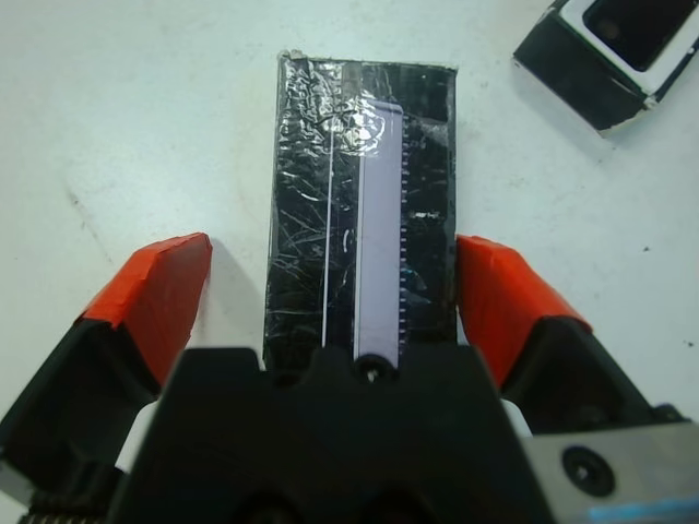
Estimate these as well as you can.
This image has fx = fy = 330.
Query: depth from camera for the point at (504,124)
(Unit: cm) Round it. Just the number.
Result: 13
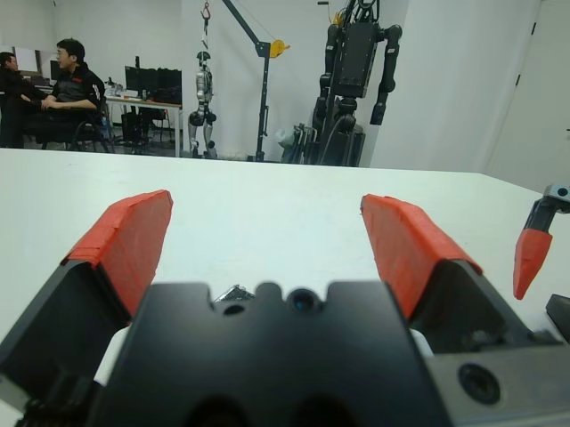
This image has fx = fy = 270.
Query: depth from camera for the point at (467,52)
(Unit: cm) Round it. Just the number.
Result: 232
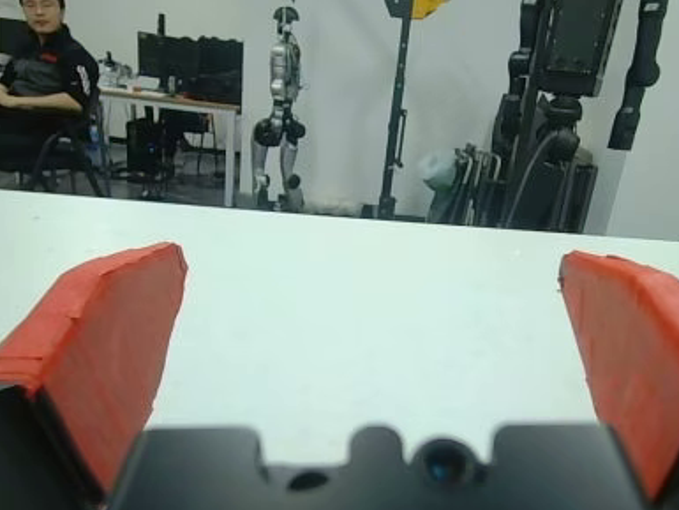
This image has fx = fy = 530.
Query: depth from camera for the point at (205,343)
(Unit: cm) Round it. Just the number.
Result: 32
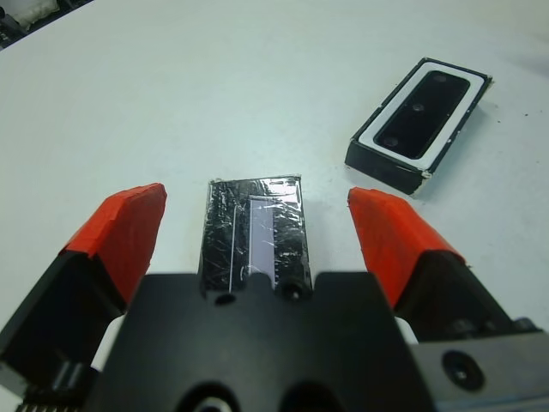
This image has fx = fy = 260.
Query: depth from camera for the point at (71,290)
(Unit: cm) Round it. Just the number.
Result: 7
